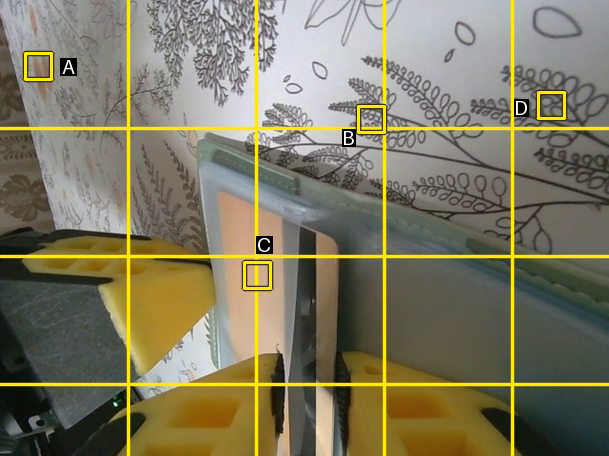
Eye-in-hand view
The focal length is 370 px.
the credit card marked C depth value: 11.9 centimetres
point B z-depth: 7.9 centimetres
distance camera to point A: 32.7 centimetres
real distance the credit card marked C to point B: 6.3 centimetres
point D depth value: 5.5 centimetres
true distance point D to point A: 40.8 centimetres
